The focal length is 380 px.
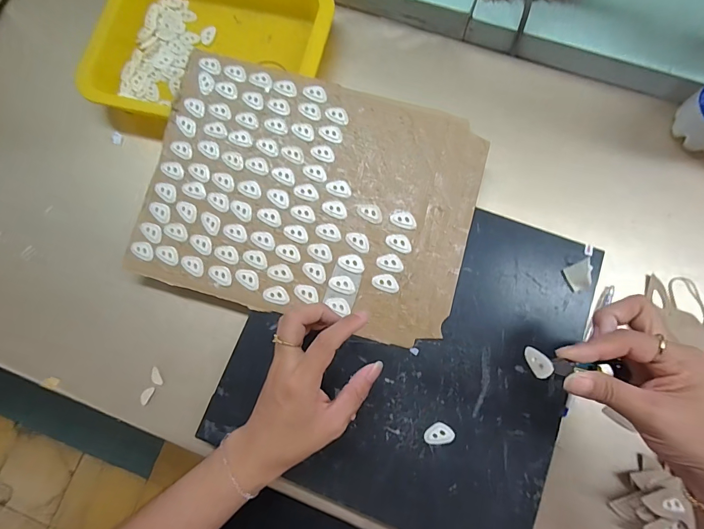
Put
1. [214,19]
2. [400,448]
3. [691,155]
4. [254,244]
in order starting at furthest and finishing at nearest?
1. [214,19]
2. [691,155]
3. [254,244]
4. [400,448]

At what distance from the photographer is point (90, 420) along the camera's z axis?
1127 mm

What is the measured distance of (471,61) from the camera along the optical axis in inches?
17.70

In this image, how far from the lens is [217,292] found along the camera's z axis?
0.370m

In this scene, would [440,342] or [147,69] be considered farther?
[147,69]

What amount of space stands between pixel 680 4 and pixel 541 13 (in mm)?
157

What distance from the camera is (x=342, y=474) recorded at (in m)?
0.335

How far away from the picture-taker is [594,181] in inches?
16.63

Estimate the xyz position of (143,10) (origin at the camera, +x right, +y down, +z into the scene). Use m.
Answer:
(-0.251, -0.306, 0.455)

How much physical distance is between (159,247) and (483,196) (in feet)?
1.126

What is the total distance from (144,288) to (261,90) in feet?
0.793

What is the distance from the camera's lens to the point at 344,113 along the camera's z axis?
386 mm

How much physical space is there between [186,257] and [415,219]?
230mm

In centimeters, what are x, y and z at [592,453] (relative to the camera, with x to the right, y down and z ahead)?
(22.4, 17.5, 35.1)

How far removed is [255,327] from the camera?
0.365m

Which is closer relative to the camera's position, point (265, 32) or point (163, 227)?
point (163, 227)

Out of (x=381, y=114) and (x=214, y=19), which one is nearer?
(x=381, y=114)

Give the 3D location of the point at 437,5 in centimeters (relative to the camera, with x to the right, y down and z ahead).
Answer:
(9.7, -29.2, 42.6)

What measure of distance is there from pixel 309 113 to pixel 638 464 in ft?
1.503

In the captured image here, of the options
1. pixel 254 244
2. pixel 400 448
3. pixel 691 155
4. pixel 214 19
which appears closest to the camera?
pixel 400 448

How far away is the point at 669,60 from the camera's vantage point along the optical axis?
0.409 m

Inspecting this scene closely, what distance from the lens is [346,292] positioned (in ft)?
1.188

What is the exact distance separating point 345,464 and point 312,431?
70 mm
